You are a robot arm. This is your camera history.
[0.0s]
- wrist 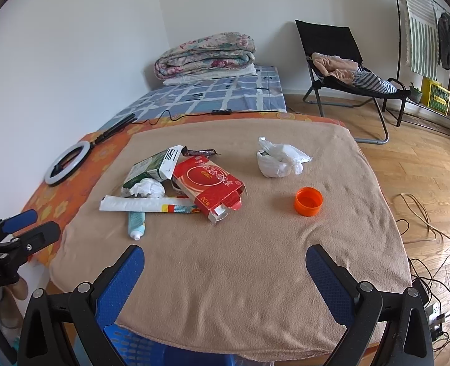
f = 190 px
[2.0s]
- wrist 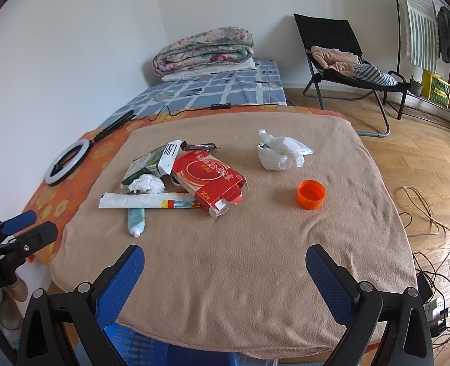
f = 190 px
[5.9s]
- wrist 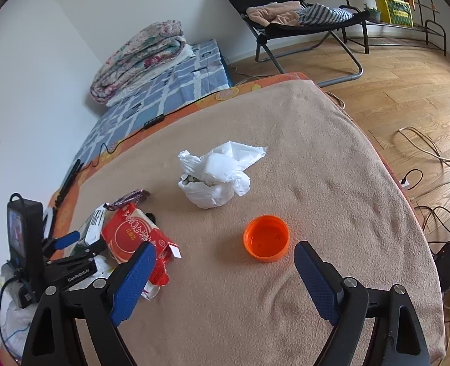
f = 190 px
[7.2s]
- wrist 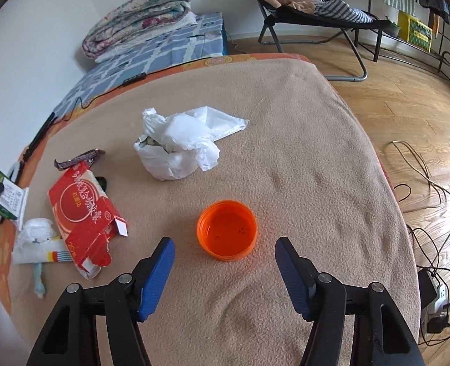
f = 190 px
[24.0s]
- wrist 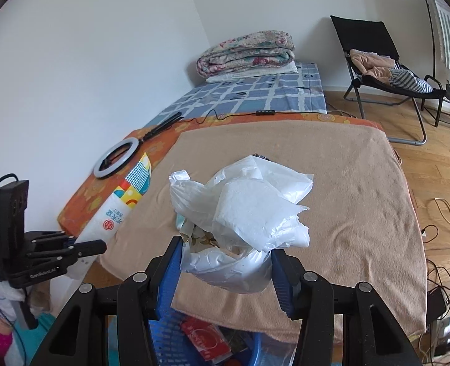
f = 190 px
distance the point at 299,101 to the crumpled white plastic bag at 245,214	77.5 centimetres
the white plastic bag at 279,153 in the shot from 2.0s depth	32.9 centimetres
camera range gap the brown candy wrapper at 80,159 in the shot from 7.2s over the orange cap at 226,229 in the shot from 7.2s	4.9 centimetres
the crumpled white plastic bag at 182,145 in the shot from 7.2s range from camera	15.7 centimetres
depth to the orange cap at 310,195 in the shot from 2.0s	29.5 centimetres
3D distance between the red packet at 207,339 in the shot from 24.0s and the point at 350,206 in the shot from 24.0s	45.3 centimetres
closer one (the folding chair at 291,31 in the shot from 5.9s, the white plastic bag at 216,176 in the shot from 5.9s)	The white plastic bag
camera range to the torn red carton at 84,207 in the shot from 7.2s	17.2 centimetres
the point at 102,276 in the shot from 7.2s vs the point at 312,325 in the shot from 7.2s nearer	The point at 312,325 in the shot from 7.2s
